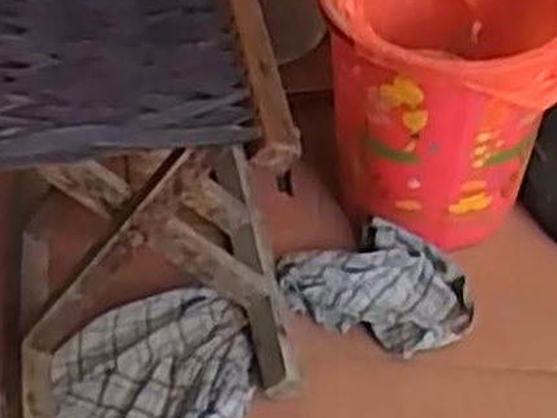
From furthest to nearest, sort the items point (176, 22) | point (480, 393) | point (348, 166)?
point (348, 166), point (480, 393), point (176, 22)

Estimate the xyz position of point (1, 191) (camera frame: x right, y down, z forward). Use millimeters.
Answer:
(-296, -19, 1129)

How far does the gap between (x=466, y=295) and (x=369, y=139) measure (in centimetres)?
18.2

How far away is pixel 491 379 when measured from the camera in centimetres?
95.8

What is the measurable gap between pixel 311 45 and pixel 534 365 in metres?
0.474

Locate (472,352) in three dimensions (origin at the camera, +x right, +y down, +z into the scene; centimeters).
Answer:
(18.4, 13.5, 98.4)

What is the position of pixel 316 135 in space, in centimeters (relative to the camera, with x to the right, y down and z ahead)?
(4.7, -9.0, 127.9)

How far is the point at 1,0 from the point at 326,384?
17.22 inches

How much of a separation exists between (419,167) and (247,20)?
24.3 centimetres

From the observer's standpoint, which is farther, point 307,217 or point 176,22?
point 307,217

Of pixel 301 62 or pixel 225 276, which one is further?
pixel 301 62

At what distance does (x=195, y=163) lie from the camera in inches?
32.91

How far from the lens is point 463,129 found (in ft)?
3.112

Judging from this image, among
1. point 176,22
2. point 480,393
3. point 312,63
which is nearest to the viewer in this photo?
point 176,22

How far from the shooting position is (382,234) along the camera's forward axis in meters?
1.062

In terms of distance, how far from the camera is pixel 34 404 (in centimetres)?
92.4

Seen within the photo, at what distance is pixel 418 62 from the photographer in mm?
884

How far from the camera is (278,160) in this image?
73.7cm

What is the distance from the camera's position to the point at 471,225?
1.060 meters

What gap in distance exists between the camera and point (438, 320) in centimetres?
100.8

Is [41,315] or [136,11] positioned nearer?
[136,11]

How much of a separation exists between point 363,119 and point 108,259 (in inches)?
10.82

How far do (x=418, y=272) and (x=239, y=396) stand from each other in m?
0.224
